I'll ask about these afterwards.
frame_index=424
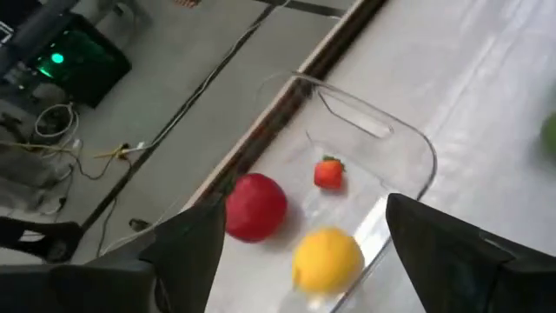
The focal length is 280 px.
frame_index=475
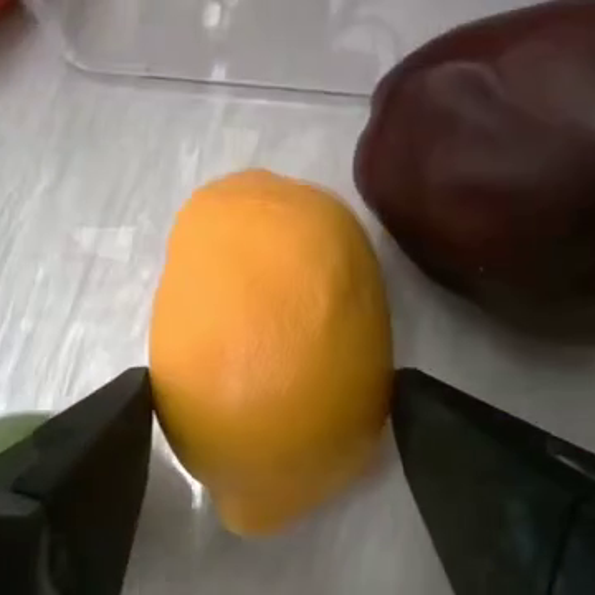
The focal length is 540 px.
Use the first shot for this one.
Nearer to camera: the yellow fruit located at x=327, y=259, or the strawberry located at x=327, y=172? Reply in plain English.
That's the yellow fruit.

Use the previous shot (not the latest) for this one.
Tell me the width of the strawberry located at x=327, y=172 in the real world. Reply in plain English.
33mm

